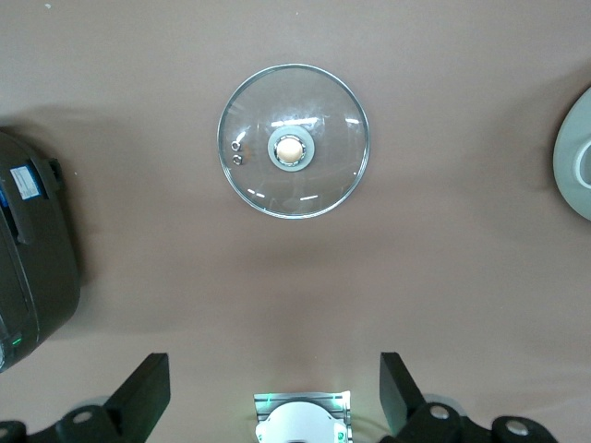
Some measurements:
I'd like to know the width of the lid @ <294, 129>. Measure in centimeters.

23.6

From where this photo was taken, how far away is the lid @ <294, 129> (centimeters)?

54.6

